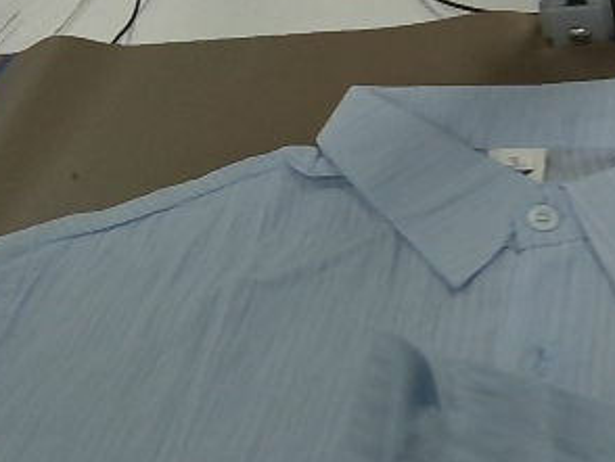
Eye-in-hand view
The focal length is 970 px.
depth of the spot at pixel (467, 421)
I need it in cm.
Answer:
About 35.0 cm.
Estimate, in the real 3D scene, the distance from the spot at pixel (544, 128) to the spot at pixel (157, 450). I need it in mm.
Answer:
About 218 mm.
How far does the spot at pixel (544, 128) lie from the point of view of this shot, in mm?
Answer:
About 440 mm.
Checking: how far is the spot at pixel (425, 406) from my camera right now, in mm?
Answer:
About 359 mm.
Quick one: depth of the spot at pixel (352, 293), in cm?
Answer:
About 41.2 cm.
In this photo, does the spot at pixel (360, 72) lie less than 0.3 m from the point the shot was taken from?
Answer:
No.
